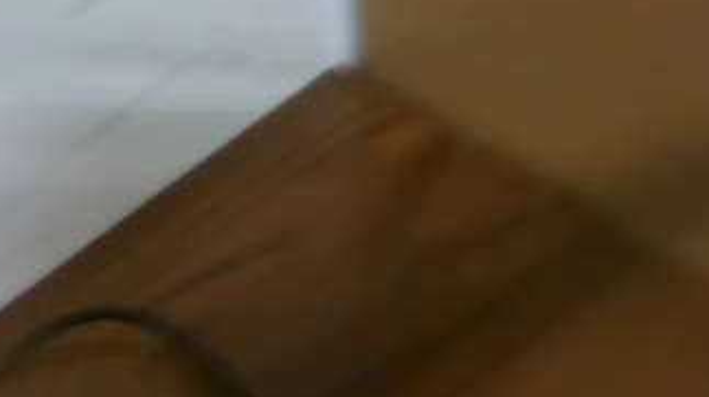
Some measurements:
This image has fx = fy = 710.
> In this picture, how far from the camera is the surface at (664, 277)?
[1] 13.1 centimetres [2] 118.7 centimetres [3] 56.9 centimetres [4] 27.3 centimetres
4
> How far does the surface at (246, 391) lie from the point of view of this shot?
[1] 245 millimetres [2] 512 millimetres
1
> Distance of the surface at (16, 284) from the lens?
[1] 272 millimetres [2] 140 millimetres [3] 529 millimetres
1
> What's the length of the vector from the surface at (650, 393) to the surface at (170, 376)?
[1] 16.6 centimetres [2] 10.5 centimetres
1
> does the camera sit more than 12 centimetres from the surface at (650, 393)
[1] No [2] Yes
2
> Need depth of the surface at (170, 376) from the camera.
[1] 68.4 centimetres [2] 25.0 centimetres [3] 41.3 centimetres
2
